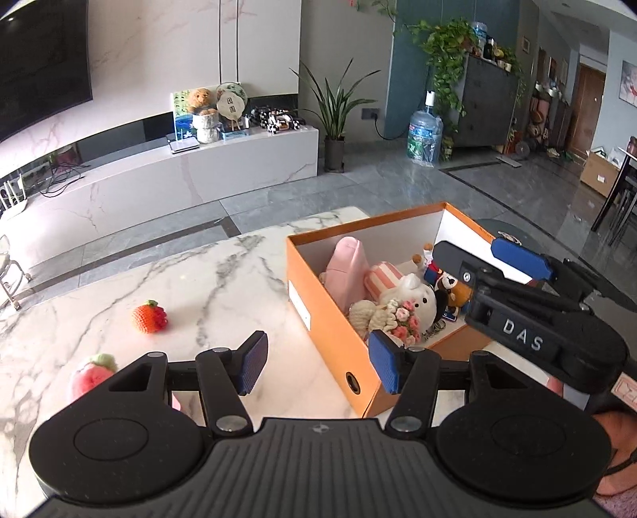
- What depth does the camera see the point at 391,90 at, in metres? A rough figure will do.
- 1.99 m.
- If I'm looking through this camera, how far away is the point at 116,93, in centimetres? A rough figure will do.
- Estimated at 107 cm.
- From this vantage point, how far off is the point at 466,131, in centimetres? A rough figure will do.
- The camera is 221 cm from the point at 466,131.
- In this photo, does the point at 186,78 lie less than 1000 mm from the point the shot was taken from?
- no
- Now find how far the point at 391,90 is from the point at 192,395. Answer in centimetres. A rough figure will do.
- It's about 238 cm.
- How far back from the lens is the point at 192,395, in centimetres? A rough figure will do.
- Maybe 32 cm.
